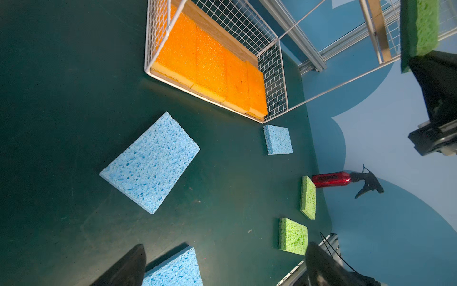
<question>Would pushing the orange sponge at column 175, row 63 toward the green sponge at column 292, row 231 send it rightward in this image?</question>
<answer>yes</answer>
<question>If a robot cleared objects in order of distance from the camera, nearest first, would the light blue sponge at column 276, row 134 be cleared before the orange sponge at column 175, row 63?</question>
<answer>no</answer>
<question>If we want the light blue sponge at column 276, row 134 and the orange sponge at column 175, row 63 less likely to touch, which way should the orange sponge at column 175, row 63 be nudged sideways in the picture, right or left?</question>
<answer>left</answer>
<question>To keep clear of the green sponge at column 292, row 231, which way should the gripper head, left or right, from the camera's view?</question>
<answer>left</answer>
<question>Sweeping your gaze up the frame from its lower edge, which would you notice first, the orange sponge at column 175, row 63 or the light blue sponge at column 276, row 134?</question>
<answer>the light blue sponge</answer>
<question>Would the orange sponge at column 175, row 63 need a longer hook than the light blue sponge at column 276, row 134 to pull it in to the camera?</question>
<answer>no</answer>
